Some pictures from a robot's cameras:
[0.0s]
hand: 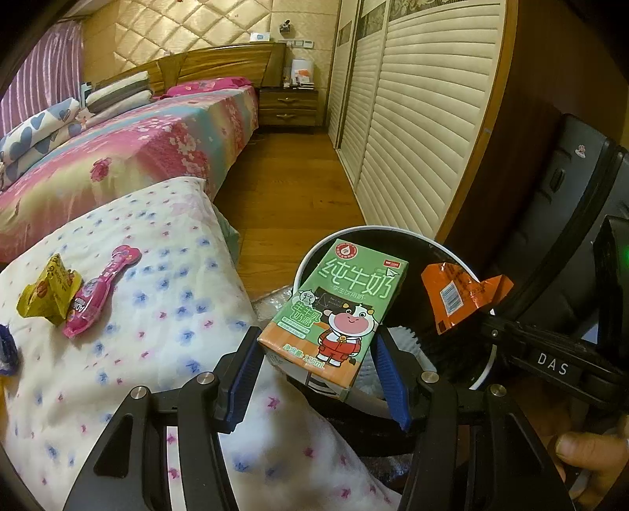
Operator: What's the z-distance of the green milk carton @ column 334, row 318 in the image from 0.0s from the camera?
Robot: 110 millimeters
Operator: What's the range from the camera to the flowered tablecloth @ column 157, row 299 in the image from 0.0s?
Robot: 165 millimeters
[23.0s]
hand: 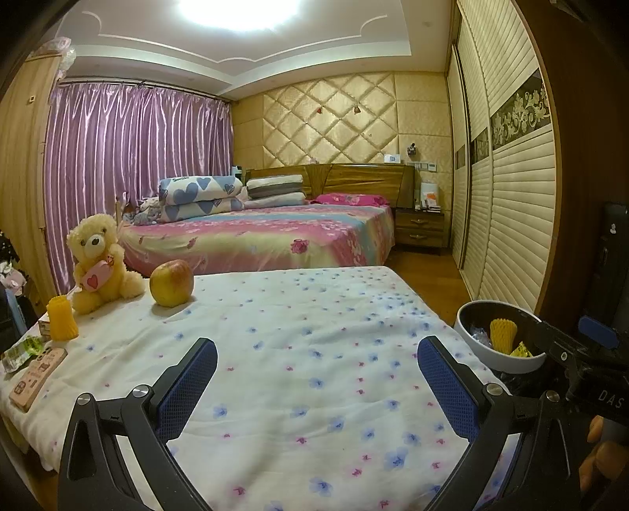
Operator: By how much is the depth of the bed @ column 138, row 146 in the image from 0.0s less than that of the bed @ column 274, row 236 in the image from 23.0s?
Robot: 506 millimeters
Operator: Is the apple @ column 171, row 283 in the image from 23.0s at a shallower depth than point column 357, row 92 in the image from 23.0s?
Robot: Yes
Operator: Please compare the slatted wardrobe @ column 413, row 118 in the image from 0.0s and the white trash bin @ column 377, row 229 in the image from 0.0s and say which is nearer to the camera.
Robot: The white trash bin
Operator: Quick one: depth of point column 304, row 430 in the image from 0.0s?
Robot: 119 millimeters
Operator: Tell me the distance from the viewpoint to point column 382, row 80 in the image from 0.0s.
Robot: 845 millimeters
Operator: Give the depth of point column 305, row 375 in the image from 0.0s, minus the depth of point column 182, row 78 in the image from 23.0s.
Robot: -1875 millimeters
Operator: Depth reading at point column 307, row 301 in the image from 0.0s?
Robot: 117 millimeters
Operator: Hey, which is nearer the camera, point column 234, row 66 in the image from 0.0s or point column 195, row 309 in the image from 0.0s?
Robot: Point column 195, row 309 in the image from 0.0s
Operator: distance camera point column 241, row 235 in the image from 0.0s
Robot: 1051 millimeters
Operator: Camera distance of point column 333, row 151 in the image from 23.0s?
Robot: 2845 millimeters
